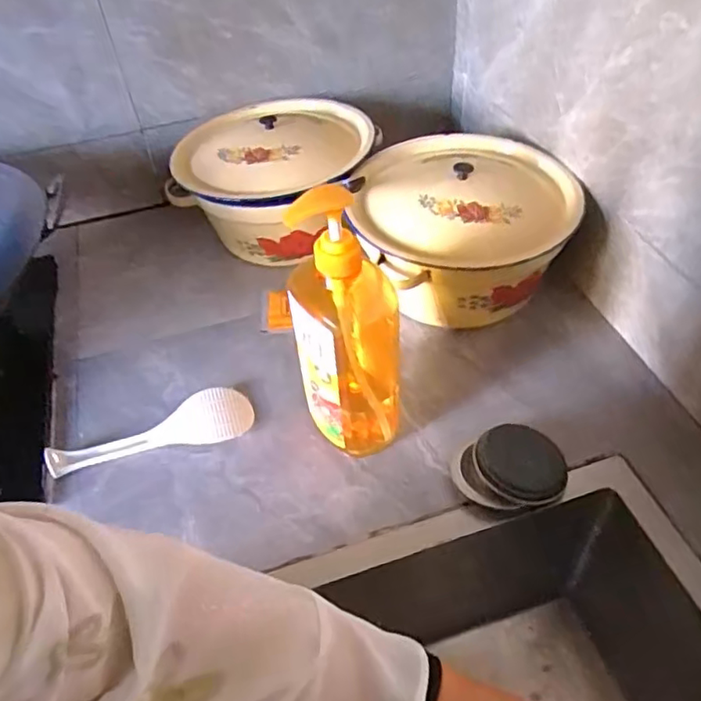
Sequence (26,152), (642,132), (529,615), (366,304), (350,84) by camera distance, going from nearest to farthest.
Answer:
1. (366,304)
2. (642,132)
3. (529,615)
4. (26,152)
5. (350,84)

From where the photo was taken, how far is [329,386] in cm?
53.0

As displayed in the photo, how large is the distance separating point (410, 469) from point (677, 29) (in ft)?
1.427

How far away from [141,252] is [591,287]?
22.65 inches

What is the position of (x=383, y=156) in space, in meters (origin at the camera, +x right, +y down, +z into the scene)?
(0.039, -0.229, 0.708)

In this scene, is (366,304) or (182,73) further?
(182,73)

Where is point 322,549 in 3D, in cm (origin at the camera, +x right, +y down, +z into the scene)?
(-2.4, 17.3, 51.9)

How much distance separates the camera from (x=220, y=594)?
29.1 cm

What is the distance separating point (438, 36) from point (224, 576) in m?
0.771

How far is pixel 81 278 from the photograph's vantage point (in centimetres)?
78.3

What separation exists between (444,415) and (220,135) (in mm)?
439

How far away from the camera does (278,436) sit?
602 mm

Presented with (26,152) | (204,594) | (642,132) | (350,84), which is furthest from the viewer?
(350,84)

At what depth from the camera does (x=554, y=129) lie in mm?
688

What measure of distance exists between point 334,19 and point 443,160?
26.4cm

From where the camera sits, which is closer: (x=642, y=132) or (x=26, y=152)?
(x=642, y=132)

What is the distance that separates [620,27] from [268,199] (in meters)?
0.373

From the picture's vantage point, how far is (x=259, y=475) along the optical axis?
1.895 ft

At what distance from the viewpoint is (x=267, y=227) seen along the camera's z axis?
0.696 metres

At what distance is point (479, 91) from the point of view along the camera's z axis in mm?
805

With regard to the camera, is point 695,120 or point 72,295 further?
point 72,295

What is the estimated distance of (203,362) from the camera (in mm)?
678

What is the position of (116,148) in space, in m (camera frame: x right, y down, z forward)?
(-0.305, -0.264, 0.781)
